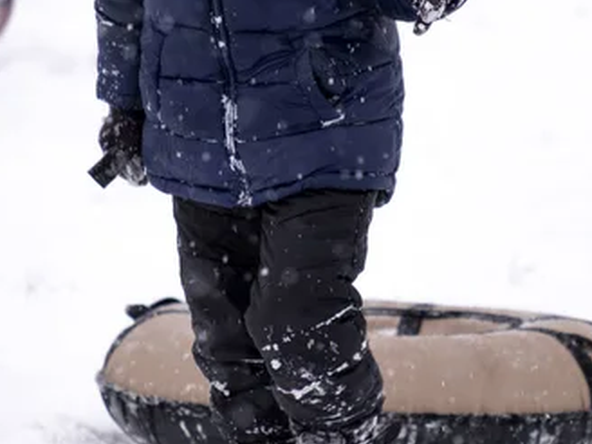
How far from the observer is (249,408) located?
648 cm

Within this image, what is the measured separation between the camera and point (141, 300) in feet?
41.5

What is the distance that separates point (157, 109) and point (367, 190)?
556 millimetres

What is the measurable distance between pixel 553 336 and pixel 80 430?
1688 mm

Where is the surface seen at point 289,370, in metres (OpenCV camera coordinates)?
(-0.01, 0.32, 5.95)

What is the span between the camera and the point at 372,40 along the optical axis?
235 inches

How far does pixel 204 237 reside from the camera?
638 cm

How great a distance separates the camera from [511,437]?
320 inches

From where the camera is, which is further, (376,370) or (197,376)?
(197,376)

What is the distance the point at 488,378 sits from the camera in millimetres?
8243

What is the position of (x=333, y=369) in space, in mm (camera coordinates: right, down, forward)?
(80, 317, 5931)

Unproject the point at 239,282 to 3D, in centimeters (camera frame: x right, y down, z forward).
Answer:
(-13, 14, 643)

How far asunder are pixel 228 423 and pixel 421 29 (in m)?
1.36

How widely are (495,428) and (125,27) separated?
212cm

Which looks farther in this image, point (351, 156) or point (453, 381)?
point (453, 381)

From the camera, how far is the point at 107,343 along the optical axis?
11425 millimetres

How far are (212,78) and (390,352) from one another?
2547mm

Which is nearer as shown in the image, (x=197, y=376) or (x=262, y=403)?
(x=262, y=403)

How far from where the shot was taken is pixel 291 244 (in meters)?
5.87

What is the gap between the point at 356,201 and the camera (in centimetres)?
598

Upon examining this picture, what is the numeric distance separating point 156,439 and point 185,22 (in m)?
2.86
